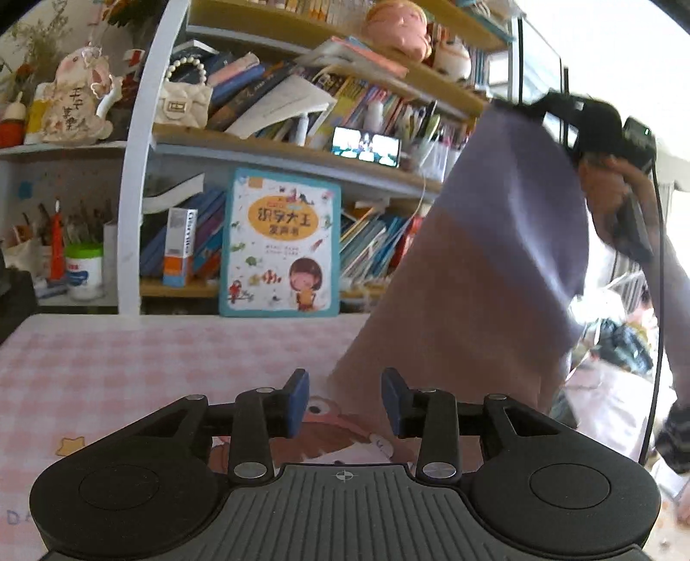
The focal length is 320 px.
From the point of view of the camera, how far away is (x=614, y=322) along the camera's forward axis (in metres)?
1.610

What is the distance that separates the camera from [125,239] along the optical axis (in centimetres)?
43.8

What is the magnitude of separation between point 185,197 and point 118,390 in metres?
0.368

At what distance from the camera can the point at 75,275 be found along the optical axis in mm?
442

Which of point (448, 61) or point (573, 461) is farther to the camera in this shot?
point (448, 61)

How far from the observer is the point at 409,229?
0.843 meters

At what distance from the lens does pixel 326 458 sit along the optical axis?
0.252 m

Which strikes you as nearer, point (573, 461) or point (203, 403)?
point (573, 461)

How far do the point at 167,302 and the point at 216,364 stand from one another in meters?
0.256

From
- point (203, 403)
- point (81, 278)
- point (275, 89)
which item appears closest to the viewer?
point (203, 403)

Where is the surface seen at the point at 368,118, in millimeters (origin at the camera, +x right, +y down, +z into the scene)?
(51, -404, 649)

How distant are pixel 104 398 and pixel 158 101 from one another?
1.538 ft

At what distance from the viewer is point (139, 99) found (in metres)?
0.371

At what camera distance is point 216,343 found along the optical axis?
444mm

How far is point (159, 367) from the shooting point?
0.344 meters

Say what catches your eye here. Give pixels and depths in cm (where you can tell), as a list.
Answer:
- pink checked table (129, 367): 32.7 cm
- bookshelf (280, 146): 54.1 cm
- knitted garment (487, 276)

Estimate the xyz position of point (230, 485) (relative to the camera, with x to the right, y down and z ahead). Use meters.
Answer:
(-0.024, 0.039, 0.055)

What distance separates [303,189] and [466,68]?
552mm
